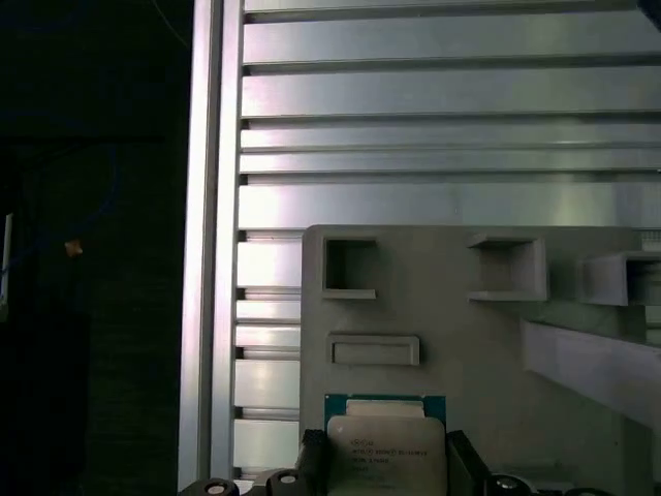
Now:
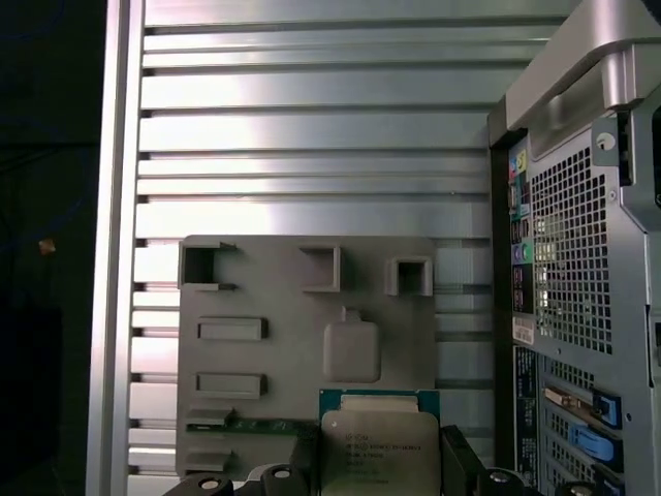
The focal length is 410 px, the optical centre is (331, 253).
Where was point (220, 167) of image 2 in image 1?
[349, 138]
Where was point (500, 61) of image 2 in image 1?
out of view
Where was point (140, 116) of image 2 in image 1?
[242, 74]
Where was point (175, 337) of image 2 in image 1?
[293, 360]
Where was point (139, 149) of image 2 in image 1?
[241, 117]
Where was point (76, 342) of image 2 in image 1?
[104, 350]
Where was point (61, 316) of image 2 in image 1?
[88, 322]
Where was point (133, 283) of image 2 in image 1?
[236, 289]
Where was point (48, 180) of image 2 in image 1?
[74, 178]
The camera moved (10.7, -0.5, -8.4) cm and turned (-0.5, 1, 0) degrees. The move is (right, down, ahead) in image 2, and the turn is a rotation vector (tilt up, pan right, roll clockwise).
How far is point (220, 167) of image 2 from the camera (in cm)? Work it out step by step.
Match in image 1: (349, 138)
Lens distortion: small
With the camera's turn undone = (349, 138) rotated by (0.5, -1, 0) degrees = (342, 134)
Parallax in x = 342 − 220 = 122 px
Pixels from centre = 342 − 331 = 11 px
Depth = (focal length × move right − pixels from centre × move ahead) / parallax = (410 × 10.7 − 11 × (-8.4)) / 122 = (4387 − (-92.4)) / 122 = 4479.4 / 122 = 36.7 cm
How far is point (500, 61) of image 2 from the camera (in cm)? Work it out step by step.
Match in image 1: out of view, so can't triangulate
Depth ≈ 35.5 cm
